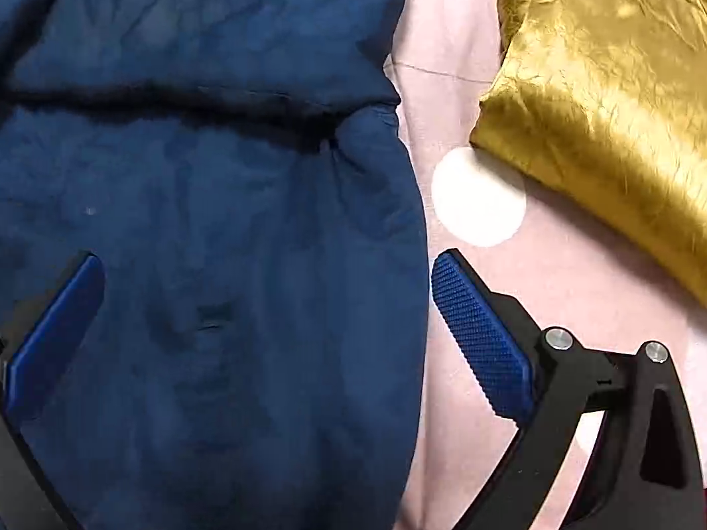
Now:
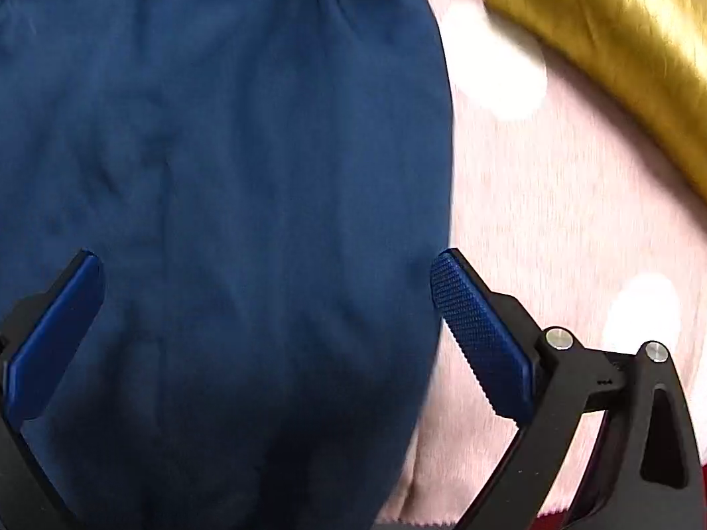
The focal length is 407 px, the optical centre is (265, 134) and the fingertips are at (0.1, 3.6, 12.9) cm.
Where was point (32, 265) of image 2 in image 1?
[121, 399]
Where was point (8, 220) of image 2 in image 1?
[101, 367]
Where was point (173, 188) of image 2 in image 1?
[222, 345]
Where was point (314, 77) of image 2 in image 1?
[325, 259]
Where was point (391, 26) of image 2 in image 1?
[383, 208]
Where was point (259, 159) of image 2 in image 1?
[287, 324]
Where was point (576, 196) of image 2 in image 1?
[551, 303]
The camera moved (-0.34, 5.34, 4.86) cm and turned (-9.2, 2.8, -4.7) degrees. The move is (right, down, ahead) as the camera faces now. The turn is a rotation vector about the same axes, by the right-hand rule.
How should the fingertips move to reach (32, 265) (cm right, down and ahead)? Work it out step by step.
Same point in image 1: (121, 399)
Lens distortion: too large to triangulate
Depth by eye ≈ 14.9 cm
Right of the camera ≈ -10.1 cm
Down from the camera ≈ 5.7 cm
From the fingertips = (right, down, depth) - fingertips = (-10.1, 5.7, 14.9) - (0.1, 3.6, 12.9) = (-10.2, 2.1, 2.0) cm
Would closing now pinch that exact spot? no
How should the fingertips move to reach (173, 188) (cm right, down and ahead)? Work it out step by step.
Same point in image 1: (222, 345)
Lens distortion: too large to triangulate
Depth by eye ≈ 14.6 cm
Right of the camera = (x - centre x) · depth / focal length = (173 - 265) · 14.6 / 407 = -3.3 cm
Down from the camera = (y - centre y) · depth / focal length = (188 - 134) · 14.6 / 407 = 1.9 cm
From the fingertips = (right, down, depth) - fingertips = (-3.3, 1.9, 14.6) - (0.1, 3.6, 12.9) = (-3.4, -1.7, 1.7) cm
Would closing now pinch that exact spot? no
